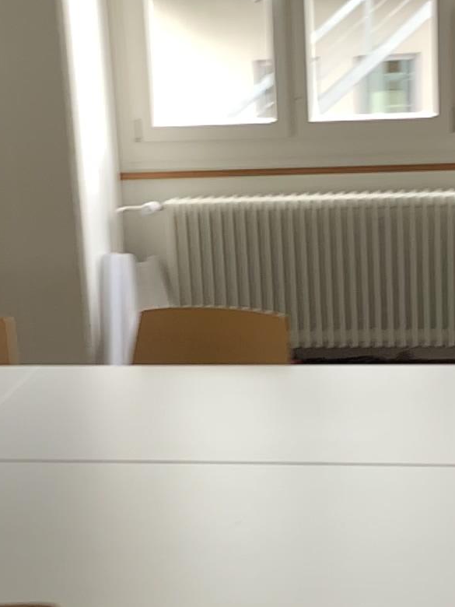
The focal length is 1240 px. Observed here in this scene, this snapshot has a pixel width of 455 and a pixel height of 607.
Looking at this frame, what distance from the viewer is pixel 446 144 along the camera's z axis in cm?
472

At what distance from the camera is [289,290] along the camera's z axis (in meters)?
4.80

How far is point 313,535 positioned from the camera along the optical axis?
6.69 ft

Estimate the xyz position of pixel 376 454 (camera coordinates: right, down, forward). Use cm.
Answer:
(29, 29, 237)

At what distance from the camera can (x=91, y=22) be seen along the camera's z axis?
178 inches

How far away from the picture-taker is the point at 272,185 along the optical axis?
479 centimetres

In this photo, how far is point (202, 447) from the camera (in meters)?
2.46

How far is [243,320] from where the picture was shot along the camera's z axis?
10.3ft

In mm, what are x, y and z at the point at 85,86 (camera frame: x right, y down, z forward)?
(-513, -785, 4472)

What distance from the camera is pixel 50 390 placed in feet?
9.23

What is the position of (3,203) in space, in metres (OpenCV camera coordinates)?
(-0.80, -0.36, 4.46)

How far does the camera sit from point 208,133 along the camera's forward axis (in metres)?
4.86
